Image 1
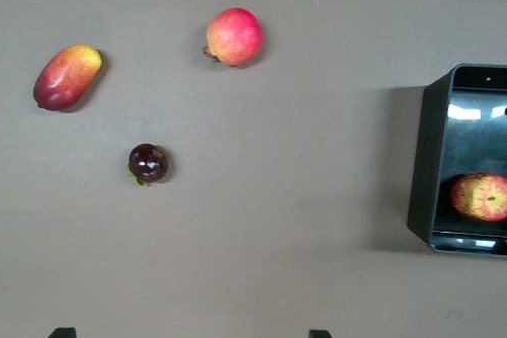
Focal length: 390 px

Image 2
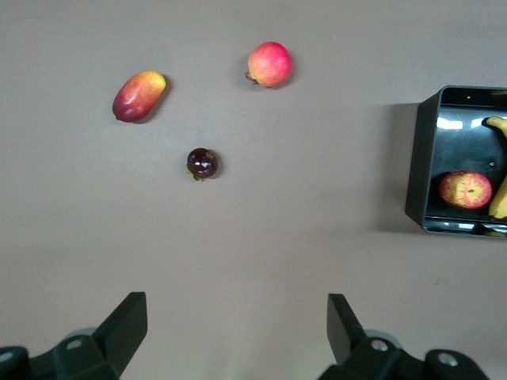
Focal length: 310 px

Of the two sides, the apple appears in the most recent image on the right.
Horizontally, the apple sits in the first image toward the right.
